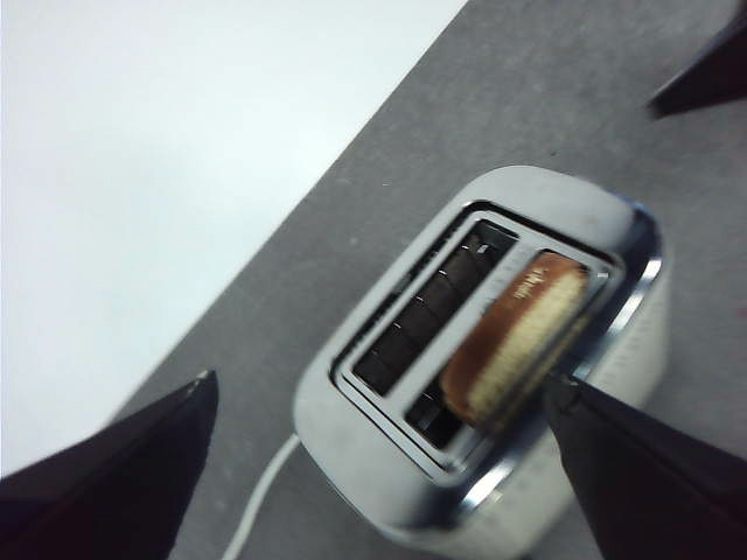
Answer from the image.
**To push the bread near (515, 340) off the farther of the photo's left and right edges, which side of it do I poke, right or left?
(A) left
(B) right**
B

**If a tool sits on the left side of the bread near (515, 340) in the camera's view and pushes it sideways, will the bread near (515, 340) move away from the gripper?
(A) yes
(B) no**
A

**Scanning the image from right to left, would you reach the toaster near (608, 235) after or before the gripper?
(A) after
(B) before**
B

